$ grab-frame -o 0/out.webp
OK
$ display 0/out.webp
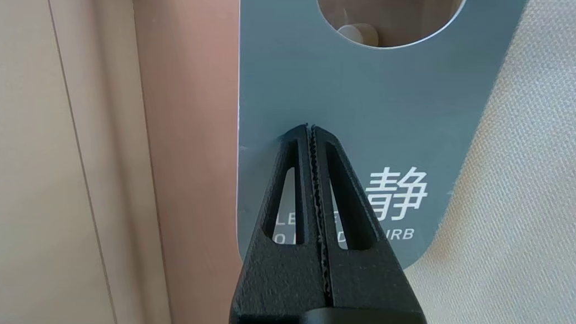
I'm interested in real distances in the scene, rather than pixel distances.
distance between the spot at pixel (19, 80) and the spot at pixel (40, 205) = 0.153 m
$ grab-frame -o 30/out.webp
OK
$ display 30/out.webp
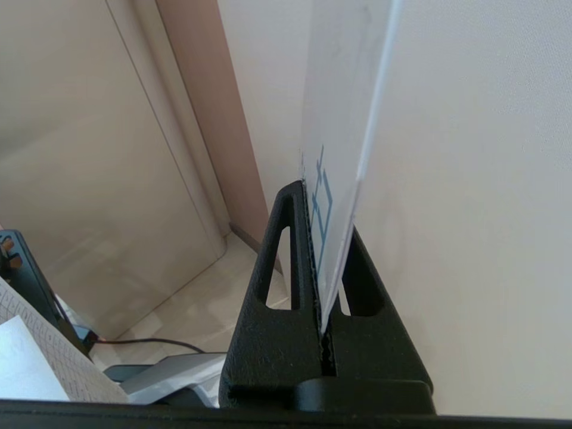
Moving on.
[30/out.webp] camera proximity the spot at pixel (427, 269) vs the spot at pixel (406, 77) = the spot at pixel (406, 77)
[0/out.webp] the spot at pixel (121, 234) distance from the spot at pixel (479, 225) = 0.492 m
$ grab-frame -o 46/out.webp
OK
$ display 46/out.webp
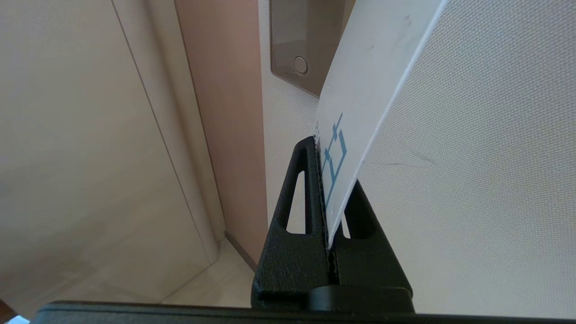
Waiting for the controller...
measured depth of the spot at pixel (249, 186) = 0.688 m
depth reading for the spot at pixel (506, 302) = 0.228 m
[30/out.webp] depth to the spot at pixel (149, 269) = 1.031 m
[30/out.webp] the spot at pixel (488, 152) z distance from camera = 0.367 m
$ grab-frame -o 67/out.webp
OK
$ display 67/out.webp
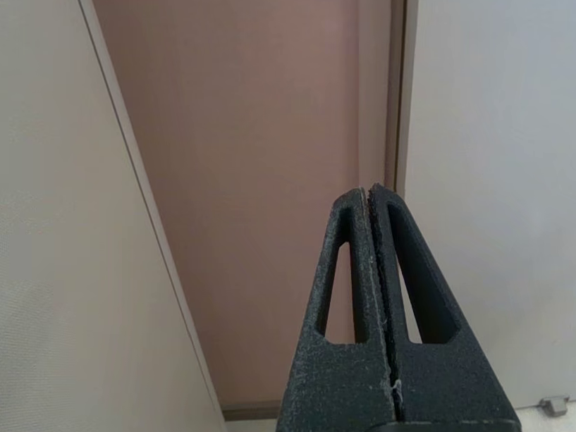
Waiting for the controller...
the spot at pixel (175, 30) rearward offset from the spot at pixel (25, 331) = 0.217 m
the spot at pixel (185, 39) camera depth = 0.525 m
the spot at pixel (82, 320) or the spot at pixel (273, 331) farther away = the spot at pixel (273, 331)
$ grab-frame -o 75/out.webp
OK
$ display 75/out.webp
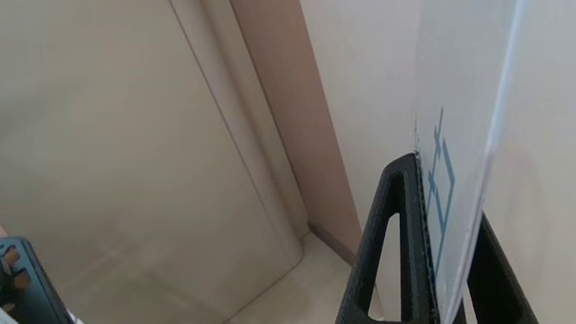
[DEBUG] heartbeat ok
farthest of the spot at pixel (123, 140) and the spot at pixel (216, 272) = the spot at pixel (216, 272)
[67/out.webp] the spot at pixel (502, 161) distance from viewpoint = 0.524 m
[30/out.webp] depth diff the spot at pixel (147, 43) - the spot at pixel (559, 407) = 0.238 m
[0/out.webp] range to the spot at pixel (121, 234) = 0.526 m
